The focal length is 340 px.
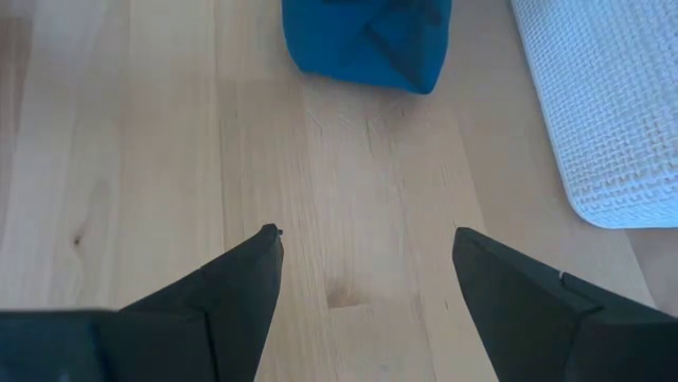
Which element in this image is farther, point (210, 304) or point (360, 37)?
point (360, 37)

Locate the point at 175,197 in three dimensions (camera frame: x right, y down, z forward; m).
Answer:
(-0.079, 0.003, 0.166)

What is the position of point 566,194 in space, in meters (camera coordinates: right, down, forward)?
(0.141, 0.002, 0.209)

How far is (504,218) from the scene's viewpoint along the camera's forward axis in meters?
0.196

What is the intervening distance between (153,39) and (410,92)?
153 mm

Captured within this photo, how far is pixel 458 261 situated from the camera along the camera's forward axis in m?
0.103

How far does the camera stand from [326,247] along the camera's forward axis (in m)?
0.172

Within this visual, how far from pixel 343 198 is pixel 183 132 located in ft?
0.297

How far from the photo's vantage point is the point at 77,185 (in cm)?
16.0

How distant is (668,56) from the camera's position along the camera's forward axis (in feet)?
0.500

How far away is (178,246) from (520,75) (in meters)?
0.238

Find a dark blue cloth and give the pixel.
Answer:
(364, 38)

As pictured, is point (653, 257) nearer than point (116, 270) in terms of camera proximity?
No

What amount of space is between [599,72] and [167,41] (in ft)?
0.789

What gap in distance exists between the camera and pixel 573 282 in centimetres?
6.9

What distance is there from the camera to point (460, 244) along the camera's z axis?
101 mm

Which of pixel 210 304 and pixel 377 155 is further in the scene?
pixel 377 155

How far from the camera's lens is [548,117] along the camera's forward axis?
22.1cm
